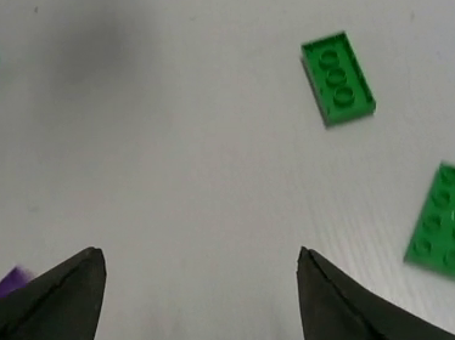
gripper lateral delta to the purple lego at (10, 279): Left by 0.126 meters
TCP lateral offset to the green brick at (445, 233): Right by 0.131 meters
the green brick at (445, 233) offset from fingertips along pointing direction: 0.074 meters
